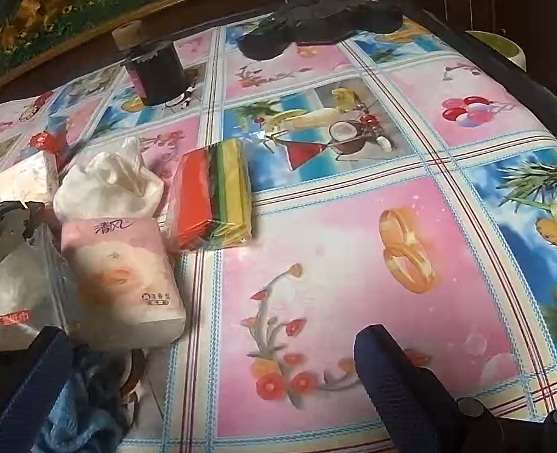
The camera is separated from the pink tissue pack at (122,283) by 16 centimetres.
The distance between the lens and the blue cloth at (80,411) is 12 centimetres.
For the white cloth at (110,180) versus point (17,139), the deeper object is point (17,139).
Weighing point (378,25) against point (422,353) for camera distance, the nearer is point (422,353).
The z-distance from the camera to point (500,200) is 18 centimetres.
Going straight from the pink tissue pack at (122,283) to the blue cloth at (80,411) covers 6 centimetres.
From the white cloth at (110,180) to point (378,25) it is 33 centimetres.
